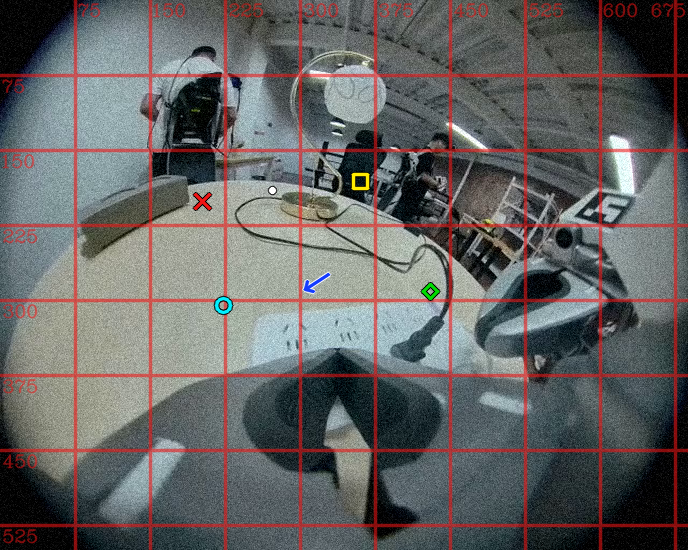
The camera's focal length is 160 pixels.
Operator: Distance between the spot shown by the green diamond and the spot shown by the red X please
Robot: approx. 49.9 cm
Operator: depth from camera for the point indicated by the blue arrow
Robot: approx. 17.4 cm
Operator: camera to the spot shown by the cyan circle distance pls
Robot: approx. 12.9 cm
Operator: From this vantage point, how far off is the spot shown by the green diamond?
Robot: approx. 22.6 cm
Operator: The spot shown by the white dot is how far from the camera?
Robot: approx. 45.2 cm
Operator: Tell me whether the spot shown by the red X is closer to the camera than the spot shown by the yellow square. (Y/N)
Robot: Y
